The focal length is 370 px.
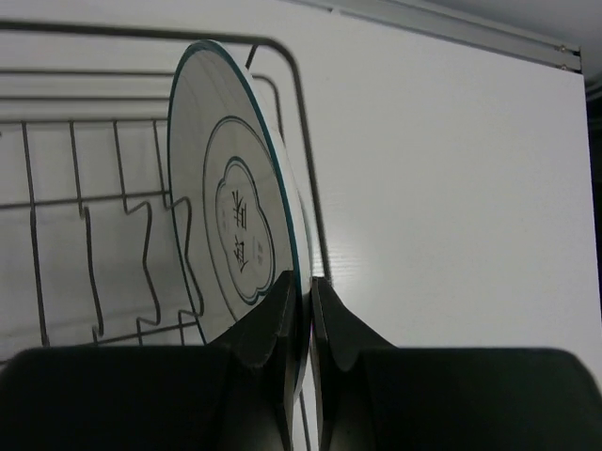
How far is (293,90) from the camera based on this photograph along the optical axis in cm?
37.3

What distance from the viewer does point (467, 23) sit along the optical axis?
47.7 centimetres

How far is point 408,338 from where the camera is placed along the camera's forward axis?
39.1 centimetres

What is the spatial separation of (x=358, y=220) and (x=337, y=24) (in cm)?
21.6

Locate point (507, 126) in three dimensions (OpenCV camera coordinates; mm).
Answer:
(258, -134, 474)

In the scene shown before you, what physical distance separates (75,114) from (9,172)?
0.221ft

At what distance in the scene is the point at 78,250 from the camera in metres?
0.29

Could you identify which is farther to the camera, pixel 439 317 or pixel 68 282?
pixel 439 317

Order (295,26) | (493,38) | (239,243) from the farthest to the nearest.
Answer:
1. (493,38)
2. (295,26)
3. (239,243)

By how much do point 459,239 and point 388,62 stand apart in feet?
0.72

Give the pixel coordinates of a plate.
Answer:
(230, 215)

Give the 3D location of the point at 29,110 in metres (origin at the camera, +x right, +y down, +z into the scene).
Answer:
(-0.223, -0.096, 0.293)

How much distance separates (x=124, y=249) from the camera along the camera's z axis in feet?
1.00

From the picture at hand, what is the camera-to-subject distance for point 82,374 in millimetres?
32

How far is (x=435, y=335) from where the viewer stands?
0.40m

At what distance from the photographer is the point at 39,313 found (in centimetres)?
28.1

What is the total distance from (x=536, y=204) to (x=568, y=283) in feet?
0.38
